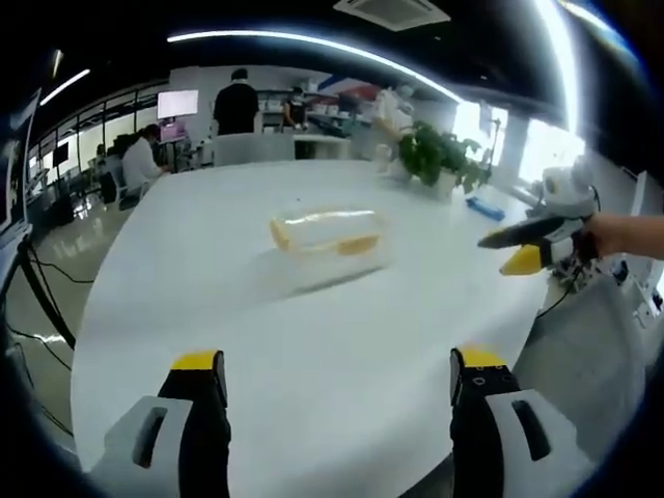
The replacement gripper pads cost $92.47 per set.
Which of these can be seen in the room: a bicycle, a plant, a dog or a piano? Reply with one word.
Plant
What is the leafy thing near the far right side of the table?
It is a green plant in a light-coloured pot.
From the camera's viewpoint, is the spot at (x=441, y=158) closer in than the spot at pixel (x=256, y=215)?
no
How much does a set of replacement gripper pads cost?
A set of replacement gripper pads costs $92.47.
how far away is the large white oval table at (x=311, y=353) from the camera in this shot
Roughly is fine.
Depth: 8in.
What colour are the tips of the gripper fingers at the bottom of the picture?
The tips of the gripper fingers are yellow.
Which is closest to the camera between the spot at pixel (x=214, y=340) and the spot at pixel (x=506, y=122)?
It's the spot at pixel (x=214, y=340).
